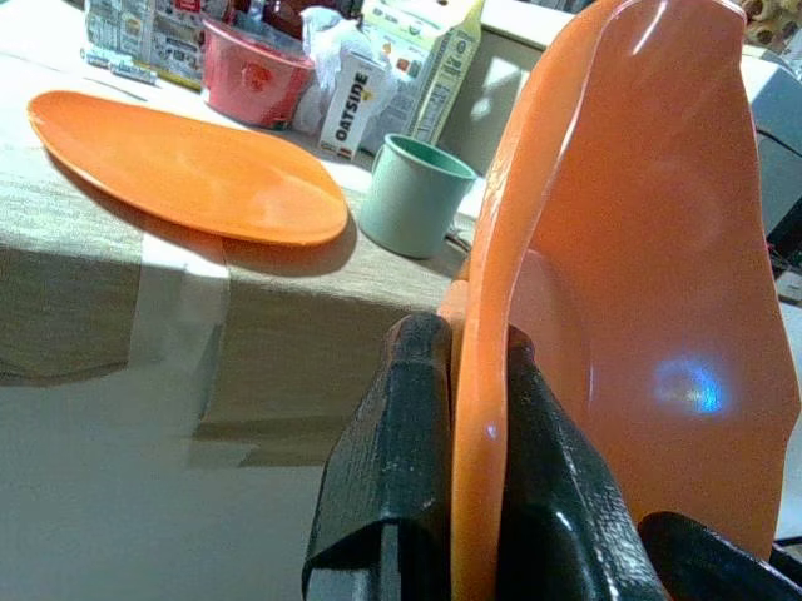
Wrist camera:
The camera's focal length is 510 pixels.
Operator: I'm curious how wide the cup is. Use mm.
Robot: 77 mm
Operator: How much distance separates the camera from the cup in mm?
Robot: 411 mm
